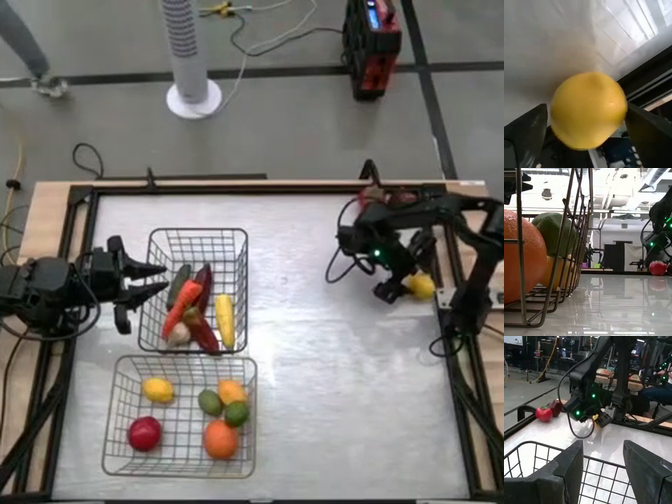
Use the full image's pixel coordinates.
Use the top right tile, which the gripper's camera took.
- What's the left-right, up-down, front-back correction to get the jaws on the round yellow fruit near (589, 110)?
- 0.0 inches to the right, 0.3 inches up and 0.5 inches back to reach the round yellow fruit near (589, 110).
